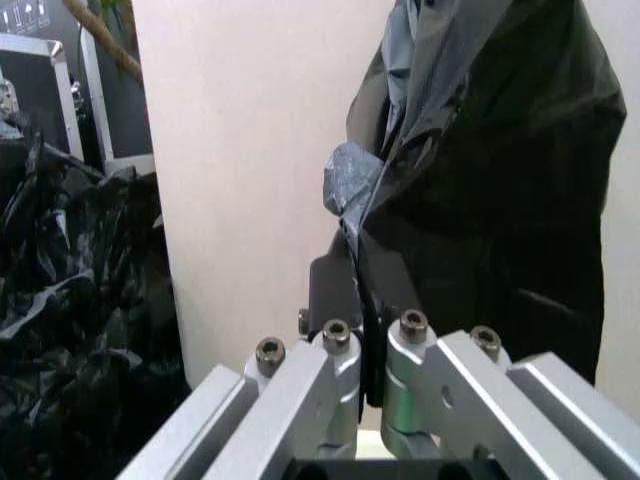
**delta depth the spot at pixel (74, 84) vs the spot at pixel (211, 117)?
a) 16.9 inches
b) 11.0 inches
c) 7.2 inches
d) 25.8 inches**
a)

**quick q: the spot at pixel (231, 179) farther from cam than the spot at pixel (208, 310)?
a) Yes
b) No**
b)

**Depth of the spot at pixel (39, 28) from the viewer?
a) 42.5 inches
b) 23.7 inches
c) 13.2 inches
d) 76.4 inches**
a)

**Checking: how far is the spot at pixel (39, 28) from the spot at pixel (174, 43)?
a) 33.3 inches
b) 18.1 inches**
a)

**Find out if the spot at pixel (174, 43) is farther than 11 inches from the camera
a) No
b) Yes**
b)

**How far is the spot at pixel (360, 24) from where the picture was taken?
a) 9.4 inches
b) 17.9 inches
c) 34.2 inches**
b)

